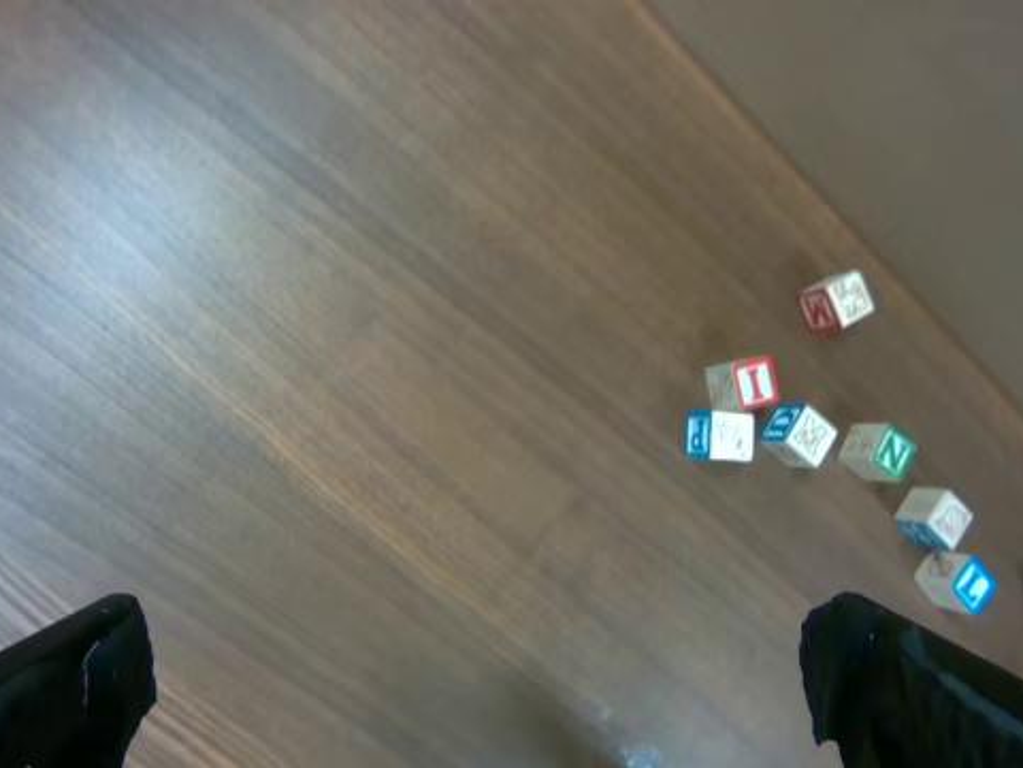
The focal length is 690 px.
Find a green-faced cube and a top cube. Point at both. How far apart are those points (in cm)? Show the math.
Green-faced cube: at (879, 451), depth ≈ 46.2 cm
Top cube: at (836, 306), depth ≈ 46.0 cm
Offset in the image plane ≈ 10.1 cm
Depth offset = 46.2 - 46.0 = 0.2 cm
Straight-line distance = √(offset in the image plane² + depth offset²) = √(10.1² + 0.2²) = 10.1 cm
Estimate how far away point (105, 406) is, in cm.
36.6
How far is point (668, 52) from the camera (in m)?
0.478
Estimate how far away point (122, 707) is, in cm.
8.8
